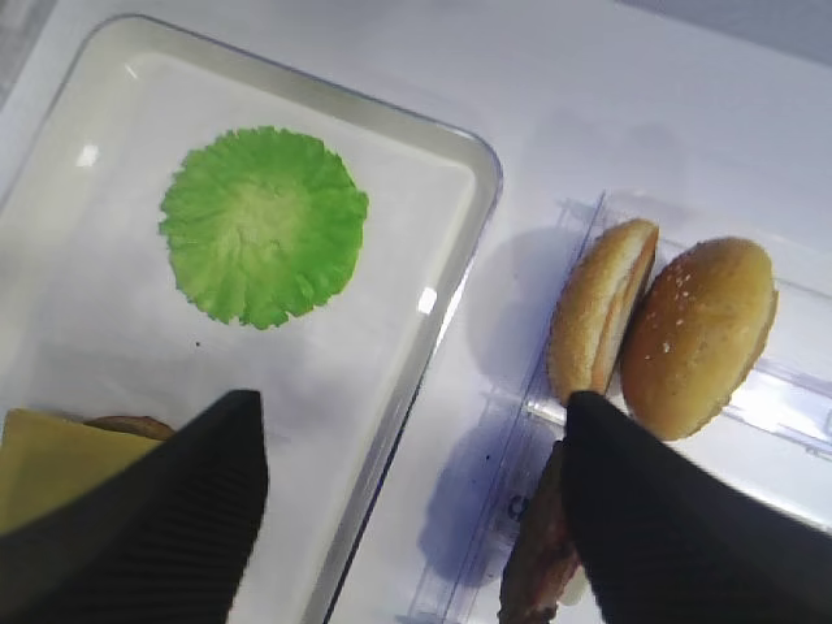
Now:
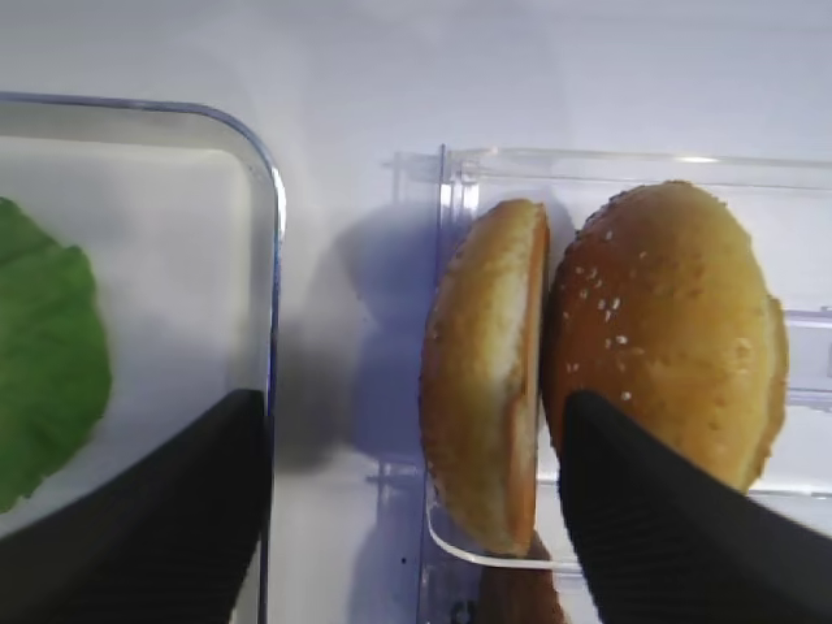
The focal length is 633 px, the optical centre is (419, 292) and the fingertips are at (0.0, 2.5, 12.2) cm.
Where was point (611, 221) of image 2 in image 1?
[696, 247]
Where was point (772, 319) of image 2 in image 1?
[772, 298]
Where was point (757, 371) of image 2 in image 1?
[755, 316]
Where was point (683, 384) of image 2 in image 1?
[713, 315]
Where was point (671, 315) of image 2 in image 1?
[716, 282]
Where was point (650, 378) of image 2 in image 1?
[696, 312]
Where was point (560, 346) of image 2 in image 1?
[646, 307]
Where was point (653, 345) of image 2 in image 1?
[702, 296]
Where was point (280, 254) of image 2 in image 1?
[485, 225]
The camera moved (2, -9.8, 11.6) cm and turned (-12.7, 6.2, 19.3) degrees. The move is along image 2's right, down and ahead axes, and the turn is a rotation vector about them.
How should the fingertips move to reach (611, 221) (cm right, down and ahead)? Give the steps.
Match in image 1: (696, 247)
Lens distortion: small
With the camera's turn undone = (696, 247) rotated by (12.7, -6.2, -19.3) degrees = (578, 27)
Disparity in y = 27 - 221 = -194 px
Pixels from centre = 27 - 292 = -265 px
Depth = (focal length * move down - pixels from centre * move ahead) / disparity = (633 * (-9.8) - (-265) * 11.6) / (-194) = (-6203.4 - (-3074)) / (-194) = -3129.4 / (-194) = 16.1 cm
Right of the camera = (x - centre x) * depth / focal length = (611 - 419) * 16.1 / 633 = 4.9 cm
Down from the camera = (y - centre y) * depth / focal length = (221 - 292) * 16.1 / 633 = -1.8 cm
Offset = (right, down, depth) - fingertips = (4.9, -1.8, 16.1) - (0.0, 2.5, 12.2) = (4.9, -4.3, 3.9) cm
Is that point where the fingertips would close? no
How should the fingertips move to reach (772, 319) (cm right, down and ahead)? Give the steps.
Match in image 1: (772, 298)
Lens distortion: small
With the camera's turn undone = (772, 298) rotated by (12.7, -6.2, -19.3) degrees = (660, 55)
Disparity in y = 55 - 319 = -264 px
Pixels from centre = 55 - 292 = -237 px
Depth = (focal length * move down - pixels from centre * move ahead) / disparity = (633 * (-9.8) - (-237) * 11.6) / (-264) = (-6203.4 - (-2749.2)) / (-264) = -3454.2 / (-264) = 13.1 cm
Right of the camera = (x - centre x) * depth / focal length = (772 - 419) * 13.1 / 633 = 7.3 cm
Down from the camera = (y - centre y) * depth / focal length = (319 - 292) * 13.1 / 633 = 0.6 cm
Offset = (right, down, depth) - fingertips = (7.3, 0.6, 13.1) - (0.0, 2.5, 12.2) = (7.3, -1.9, 0.9) cm
Is that point where the fingertips would close? no
